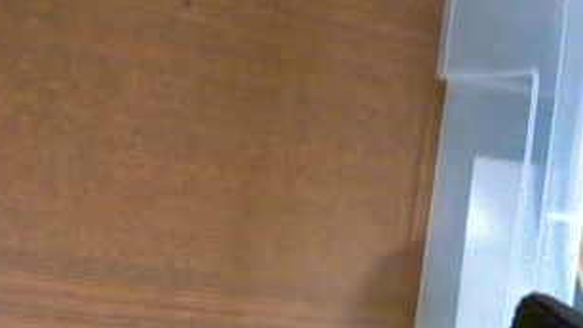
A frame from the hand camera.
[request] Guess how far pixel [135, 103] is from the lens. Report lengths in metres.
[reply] ~0.316 m
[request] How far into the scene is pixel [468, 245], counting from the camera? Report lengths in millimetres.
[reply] ~361 mm
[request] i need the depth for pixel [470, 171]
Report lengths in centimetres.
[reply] ~35.9 cm
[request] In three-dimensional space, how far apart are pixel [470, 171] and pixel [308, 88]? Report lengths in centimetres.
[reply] ~10.3 cm
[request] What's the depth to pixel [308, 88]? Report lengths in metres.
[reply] ~0.337 m
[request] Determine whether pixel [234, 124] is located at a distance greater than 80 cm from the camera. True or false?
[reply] false
